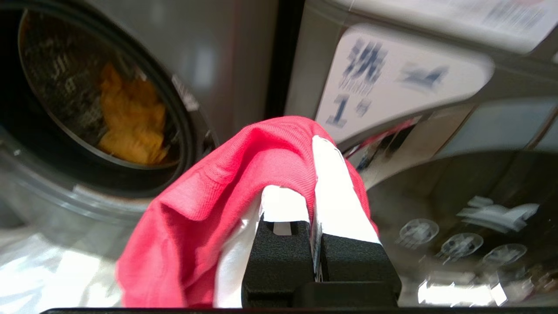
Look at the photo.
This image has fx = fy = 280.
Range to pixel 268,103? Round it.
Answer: 42 cm from the camera.
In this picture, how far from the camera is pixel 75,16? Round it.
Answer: It's 39 cm away.
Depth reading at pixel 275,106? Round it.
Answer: About 42 cm.
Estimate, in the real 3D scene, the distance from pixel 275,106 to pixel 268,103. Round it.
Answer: It's about 1 cm.
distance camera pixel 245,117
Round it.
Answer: Maybe 43 cm.
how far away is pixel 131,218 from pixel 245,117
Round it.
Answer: I get 46 cm.
